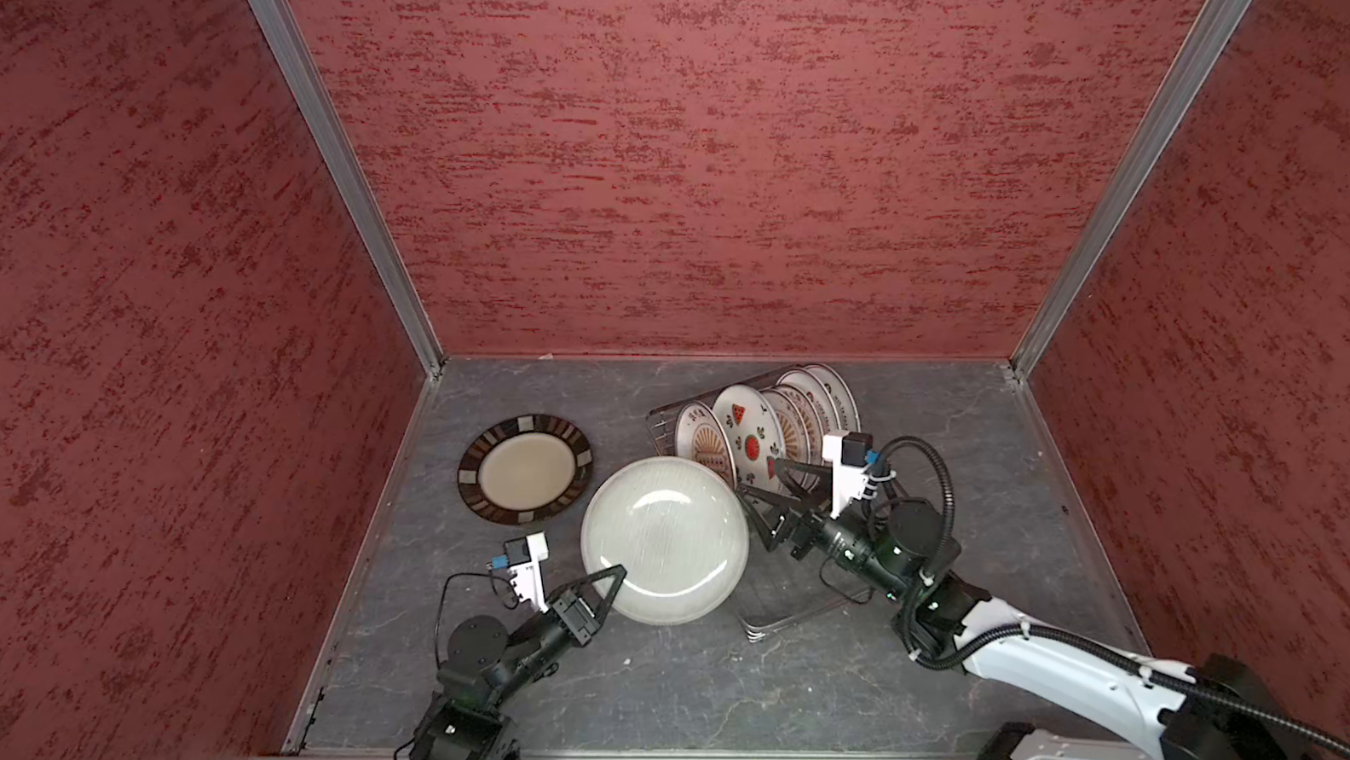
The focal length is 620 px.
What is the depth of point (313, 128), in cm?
89.6
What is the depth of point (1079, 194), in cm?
101.1
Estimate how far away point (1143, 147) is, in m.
0.925
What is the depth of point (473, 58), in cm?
84.5
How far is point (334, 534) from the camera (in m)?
0.947
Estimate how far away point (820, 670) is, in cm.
85.8
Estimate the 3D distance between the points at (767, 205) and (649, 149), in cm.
20.8
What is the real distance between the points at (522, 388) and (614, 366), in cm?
18.4
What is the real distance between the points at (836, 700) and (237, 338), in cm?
89.1
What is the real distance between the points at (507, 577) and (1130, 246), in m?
1.066
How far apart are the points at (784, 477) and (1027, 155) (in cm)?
65.5
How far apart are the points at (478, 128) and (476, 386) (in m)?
0.479
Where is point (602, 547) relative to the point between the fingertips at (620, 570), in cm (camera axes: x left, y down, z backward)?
2.1, -3.1, 0.9
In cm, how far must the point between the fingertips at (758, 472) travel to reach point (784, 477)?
5.2
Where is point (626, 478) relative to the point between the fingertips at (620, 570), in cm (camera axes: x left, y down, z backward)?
-1.0, -11.5, 1.2
